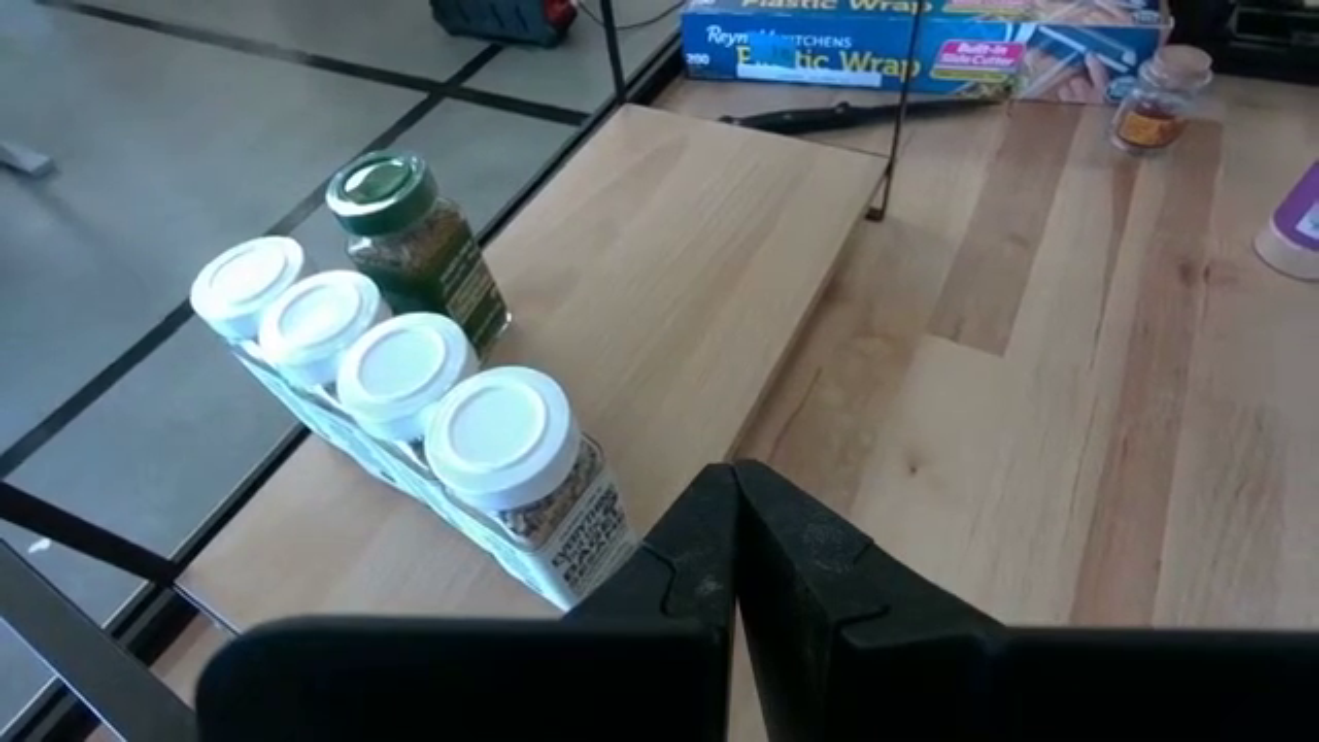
Along the camera's viewing axis, the green-lidded spice jar at (415, 248) is 29 cm out.
The green lid at (382, 192) is roughly 4 cm across.
Measured from the camera, the green lid at (382, 192) is 28 cm away.
